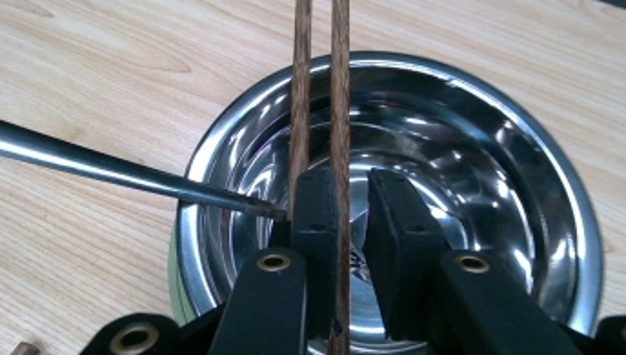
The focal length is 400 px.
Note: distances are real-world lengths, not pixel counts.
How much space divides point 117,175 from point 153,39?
14.9cm

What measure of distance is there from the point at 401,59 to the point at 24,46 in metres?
0.22

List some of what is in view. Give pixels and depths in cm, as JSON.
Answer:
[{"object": "thin metal rod", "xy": [70, 159], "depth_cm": 11.1}, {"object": "steel bowl", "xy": [499, 153], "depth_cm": 15.3}]

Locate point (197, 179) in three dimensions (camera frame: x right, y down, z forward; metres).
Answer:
(-0.039, 0.001, 0.133)

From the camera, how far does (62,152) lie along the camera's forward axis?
0.11 metres

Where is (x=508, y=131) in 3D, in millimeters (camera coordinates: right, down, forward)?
(74, -17, 149)

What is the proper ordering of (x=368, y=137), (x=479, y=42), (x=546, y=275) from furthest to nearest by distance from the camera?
1. (x=479, y=42)
2. (x=368, y=137)
3. (x=546, y=275)

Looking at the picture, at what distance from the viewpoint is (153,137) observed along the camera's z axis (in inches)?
7.99

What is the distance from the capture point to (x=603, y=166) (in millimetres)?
199

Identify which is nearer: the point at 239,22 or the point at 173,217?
the point at 173,217

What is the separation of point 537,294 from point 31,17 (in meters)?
0.30

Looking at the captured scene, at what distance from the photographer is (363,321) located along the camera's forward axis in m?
0.15

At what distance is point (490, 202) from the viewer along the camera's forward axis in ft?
0.51

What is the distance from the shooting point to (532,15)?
0.829ft

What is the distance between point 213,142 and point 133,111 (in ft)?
0.31

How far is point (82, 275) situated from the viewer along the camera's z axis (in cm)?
16.8

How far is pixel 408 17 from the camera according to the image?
0.820 ft

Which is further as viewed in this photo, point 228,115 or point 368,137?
point 368,137
